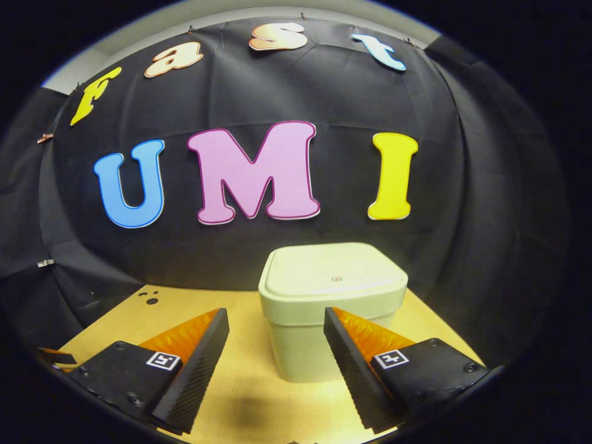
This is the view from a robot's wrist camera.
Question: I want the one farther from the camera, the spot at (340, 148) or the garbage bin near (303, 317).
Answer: the spot at (340, 148)

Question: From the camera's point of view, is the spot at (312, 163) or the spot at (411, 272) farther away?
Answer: the spot at (411, 272)

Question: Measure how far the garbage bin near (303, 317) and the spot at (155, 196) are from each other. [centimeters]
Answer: about 56.0 centimeters

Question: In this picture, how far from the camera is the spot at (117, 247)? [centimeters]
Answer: about 53.5 centimeters

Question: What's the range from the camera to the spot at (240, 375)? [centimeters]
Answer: about 28.8 centimeters

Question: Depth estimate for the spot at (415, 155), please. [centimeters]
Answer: about 50.5 centimeters

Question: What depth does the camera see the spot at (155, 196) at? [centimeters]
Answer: about 48.5 centimeters

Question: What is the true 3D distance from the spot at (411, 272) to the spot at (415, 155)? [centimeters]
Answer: about 48.4 centimeters

